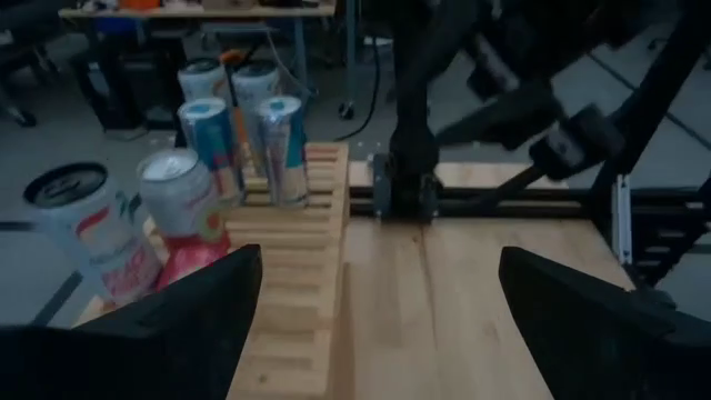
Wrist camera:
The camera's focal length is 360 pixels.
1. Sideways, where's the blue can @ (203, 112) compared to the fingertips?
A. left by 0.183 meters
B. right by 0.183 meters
A
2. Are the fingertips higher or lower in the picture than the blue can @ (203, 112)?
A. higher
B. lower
B
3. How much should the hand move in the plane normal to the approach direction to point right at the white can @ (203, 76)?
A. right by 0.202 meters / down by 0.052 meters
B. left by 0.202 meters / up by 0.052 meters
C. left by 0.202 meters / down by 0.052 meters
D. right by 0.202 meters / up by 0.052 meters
B
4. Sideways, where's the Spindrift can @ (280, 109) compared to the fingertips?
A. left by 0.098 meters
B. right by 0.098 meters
A
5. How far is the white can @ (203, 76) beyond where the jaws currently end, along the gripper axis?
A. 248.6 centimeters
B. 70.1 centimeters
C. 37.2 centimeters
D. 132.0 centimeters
C
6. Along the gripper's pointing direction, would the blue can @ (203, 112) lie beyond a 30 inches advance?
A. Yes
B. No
B
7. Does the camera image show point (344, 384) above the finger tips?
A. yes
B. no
B
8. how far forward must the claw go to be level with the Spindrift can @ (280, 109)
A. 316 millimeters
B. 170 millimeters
A
